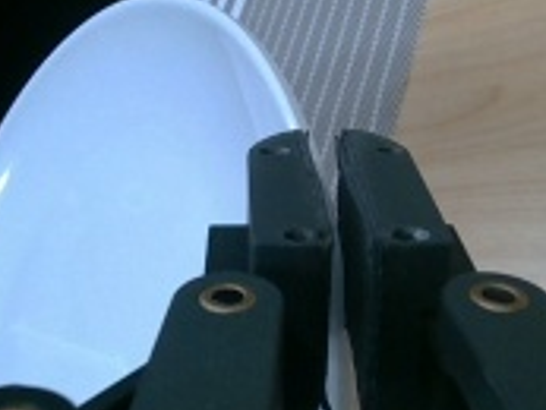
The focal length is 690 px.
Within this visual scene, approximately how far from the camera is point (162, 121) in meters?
0.192

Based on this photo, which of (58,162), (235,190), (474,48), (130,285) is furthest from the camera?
(474,48)

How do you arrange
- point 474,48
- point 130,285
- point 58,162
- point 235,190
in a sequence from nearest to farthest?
point 235,190 < point 130,285 < point 58,162 < point 474,48

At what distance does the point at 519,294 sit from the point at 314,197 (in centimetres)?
2.7

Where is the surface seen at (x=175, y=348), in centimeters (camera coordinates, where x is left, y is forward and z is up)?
(0.9, 6.3, -1.3)

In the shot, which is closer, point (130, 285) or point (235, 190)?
point (235, 190)

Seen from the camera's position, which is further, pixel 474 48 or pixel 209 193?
pixel 474 48

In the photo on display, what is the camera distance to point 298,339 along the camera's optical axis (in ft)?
0.257

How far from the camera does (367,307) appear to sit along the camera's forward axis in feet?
0.256

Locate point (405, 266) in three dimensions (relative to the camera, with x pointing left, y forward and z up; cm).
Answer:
(-1.4, 7.5, -0.7)

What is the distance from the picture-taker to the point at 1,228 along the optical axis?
0.232 metres

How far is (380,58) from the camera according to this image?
1.039 ft

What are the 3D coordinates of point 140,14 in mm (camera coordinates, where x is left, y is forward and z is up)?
(39, 195, 56)

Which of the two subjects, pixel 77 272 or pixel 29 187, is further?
pixel 29 187

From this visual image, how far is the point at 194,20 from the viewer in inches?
7.14

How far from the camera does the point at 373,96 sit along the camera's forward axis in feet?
1.013

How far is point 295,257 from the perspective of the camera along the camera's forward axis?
0.251 ft

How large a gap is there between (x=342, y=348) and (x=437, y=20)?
24.6 cm

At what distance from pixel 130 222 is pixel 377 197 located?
0.124 metres

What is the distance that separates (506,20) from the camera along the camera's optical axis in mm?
273

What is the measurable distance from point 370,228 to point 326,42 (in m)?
0.289

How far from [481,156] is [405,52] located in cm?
7.6

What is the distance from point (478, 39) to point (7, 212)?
0.194 meters
